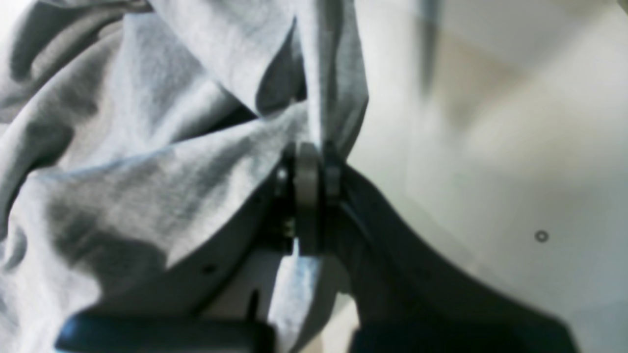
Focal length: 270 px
Depth to the surface at (534, 154), please. Measure in mm. Just the number. 120
Estimate how far the surface at (590, 148) lies from the surface at (377, 129) in the physical scene. Measure in mm. Just the number. 92
Looking at this photo, what's the depth of the surface at (420, 147), in mm? Just the number. 131
Estimate how far from the lens the surface at (590, 148) is. Measure in mm. Just the number. 116
how far between the surface at (534, 154) and the surface at (420, 147)
Measure in mm. Just the number. 49
Quick sanity check: the surface at (368, 108) more than 320 millimetres out from the camera? no
Let me know the depth of the surface at (620, 102). Measure in mm. Just the number. 115
